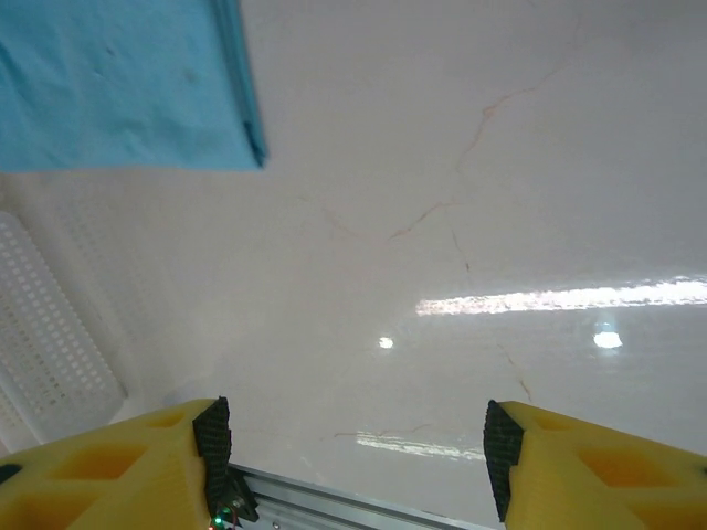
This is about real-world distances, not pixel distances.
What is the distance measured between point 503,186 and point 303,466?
0.32 metres

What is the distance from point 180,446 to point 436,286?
18.2cm

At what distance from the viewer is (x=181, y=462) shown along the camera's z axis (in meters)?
0.07

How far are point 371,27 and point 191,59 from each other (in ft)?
0.41

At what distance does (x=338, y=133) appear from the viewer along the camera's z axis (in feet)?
0.75

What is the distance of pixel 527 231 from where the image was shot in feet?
0.65

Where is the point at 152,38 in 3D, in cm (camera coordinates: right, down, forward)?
(-12.5, -14.3, 27.0)

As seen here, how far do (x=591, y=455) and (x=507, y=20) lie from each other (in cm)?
16.1

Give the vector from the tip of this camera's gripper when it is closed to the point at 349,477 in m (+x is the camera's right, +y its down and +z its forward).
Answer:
(-0.003, 0.145, 0.269)

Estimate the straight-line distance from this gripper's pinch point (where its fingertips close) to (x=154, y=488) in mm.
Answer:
44

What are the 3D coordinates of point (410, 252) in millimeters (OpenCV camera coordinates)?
(32, -7, 236)

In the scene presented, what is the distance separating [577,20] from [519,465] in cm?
15.7

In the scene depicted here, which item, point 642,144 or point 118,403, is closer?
point 642,144

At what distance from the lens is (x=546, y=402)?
230 millimetres

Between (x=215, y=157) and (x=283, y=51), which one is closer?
(x=283, y=51)

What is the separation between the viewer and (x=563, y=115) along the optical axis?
0.560 feet

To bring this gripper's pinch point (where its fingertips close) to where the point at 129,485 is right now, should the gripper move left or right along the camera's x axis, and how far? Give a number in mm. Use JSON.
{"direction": "left", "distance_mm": 32}

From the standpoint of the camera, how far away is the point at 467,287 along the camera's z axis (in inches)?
8.91

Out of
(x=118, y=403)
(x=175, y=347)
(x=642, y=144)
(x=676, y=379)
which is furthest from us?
(x=118, y=403)

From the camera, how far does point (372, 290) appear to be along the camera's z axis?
262 mm

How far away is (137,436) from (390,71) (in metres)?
0.18

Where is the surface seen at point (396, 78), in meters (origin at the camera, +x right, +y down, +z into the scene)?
(0.021, -0.086, 0.201)

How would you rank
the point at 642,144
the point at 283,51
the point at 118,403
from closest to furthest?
1. the point at 642,144
2. the point at 283,51
3. the point at 118,403

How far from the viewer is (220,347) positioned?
1.267ft

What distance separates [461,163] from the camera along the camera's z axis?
0.659ft

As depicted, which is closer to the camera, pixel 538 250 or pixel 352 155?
pixel 538 250

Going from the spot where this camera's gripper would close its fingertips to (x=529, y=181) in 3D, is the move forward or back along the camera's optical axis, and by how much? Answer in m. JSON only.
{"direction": "forward", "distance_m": 0.094}
